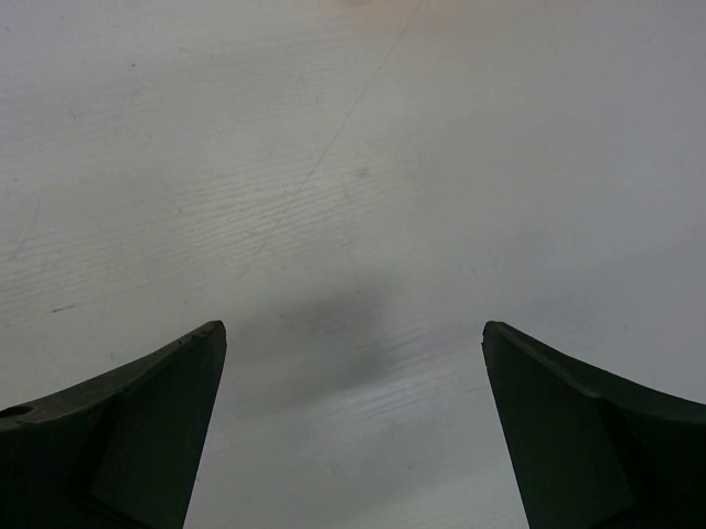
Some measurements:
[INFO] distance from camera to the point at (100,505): 3.0in
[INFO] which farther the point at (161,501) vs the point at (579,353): the point at (579,353)
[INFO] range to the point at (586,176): 9.2in
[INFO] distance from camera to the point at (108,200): 7.5in
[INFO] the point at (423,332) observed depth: 8.6in
